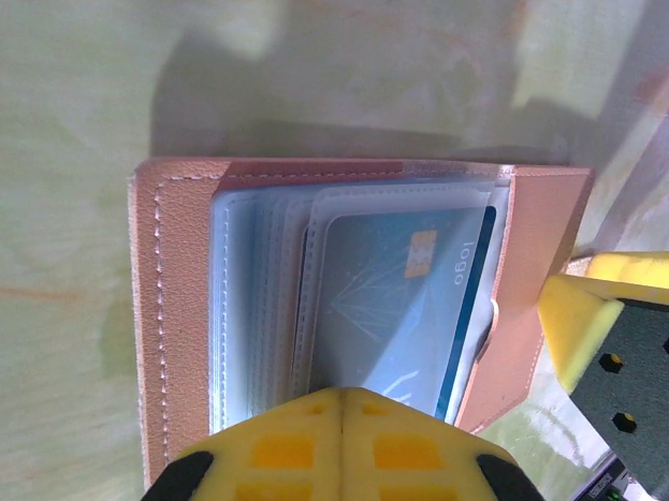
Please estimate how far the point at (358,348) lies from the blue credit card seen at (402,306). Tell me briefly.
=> Somewhere around 14mm.
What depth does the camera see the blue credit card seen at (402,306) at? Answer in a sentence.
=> It's 95mm away.
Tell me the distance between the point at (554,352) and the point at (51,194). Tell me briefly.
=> Just about 147mm.
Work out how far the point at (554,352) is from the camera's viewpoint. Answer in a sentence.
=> It's 141mm away.
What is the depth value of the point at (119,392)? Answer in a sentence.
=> It's about 78mm away.
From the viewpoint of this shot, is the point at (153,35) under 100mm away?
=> yes
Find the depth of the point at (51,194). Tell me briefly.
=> About 62mm from the camera.
